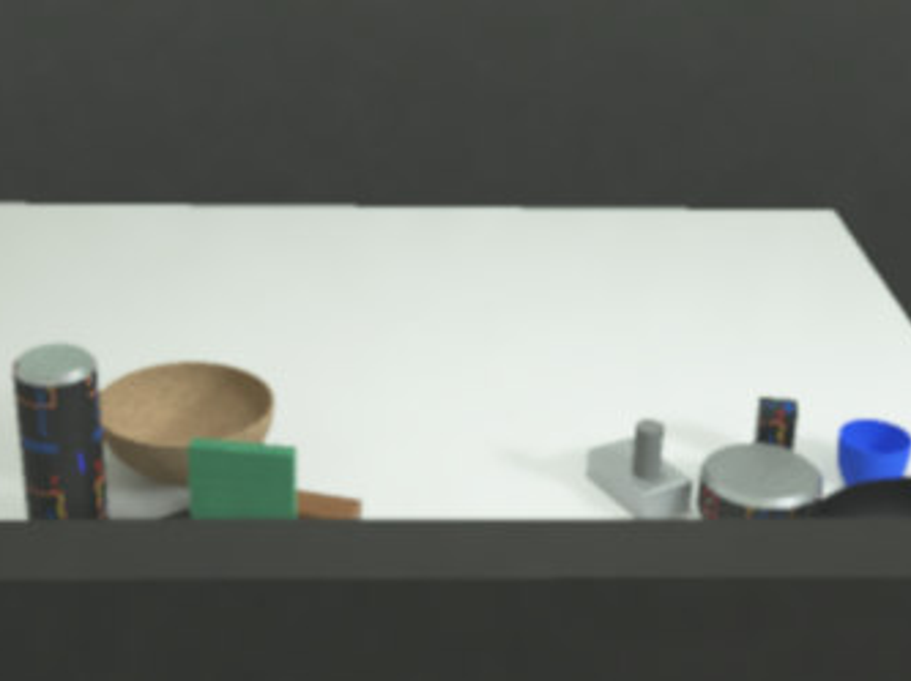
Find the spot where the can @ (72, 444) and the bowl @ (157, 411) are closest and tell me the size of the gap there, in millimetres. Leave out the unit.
23
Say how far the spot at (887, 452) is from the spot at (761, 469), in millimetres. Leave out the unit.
123
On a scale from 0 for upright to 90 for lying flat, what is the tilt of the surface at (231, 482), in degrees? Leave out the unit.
0
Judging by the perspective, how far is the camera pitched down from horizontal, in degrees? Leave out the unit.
26
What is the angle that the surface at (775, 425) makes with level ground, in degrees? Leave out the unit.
89
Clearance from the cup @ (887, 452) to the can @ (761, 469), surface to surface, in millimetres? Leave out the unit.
31
